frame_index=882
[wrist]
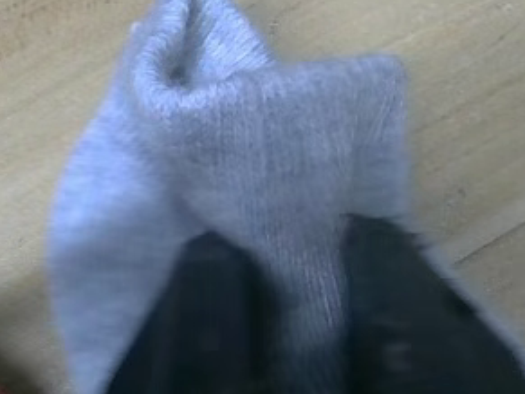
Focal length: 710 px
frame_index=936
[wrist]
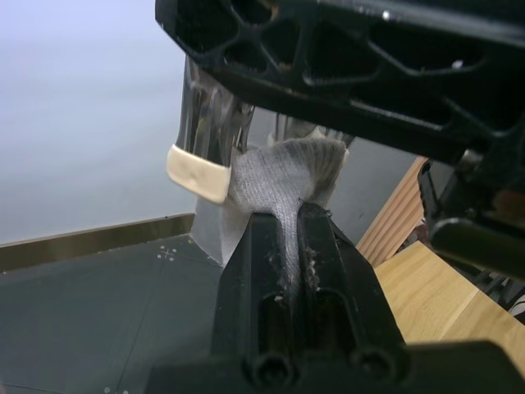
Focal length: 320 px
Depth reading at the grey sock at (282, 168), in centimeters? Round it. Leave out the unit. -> 9
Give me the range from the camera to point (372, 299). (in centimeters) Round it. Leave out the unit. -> 6
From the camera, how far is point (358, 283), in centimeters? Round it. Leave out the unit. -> 6
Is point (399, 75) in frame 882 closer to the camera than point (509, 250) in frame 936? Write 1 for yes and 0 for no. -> 0
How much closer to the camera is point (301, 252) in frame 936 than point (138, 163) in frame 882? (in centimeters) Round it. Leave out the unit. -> 3
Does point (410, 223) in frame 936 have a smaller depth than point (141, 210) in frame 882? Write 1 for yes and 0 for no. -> 0
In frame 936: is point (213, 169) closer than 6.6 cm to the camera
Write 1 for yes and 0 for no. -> 0
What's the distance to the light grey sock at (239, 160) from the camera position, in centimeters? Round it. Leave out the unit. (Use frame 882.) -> 9
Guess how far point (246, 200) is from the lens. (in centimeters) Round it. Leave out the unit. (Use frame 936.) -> 9
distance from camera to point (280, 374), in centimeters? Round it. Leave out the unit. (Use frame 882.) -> 9
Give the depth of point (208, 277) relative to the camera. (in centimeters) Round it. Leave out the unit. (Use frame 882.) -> 9
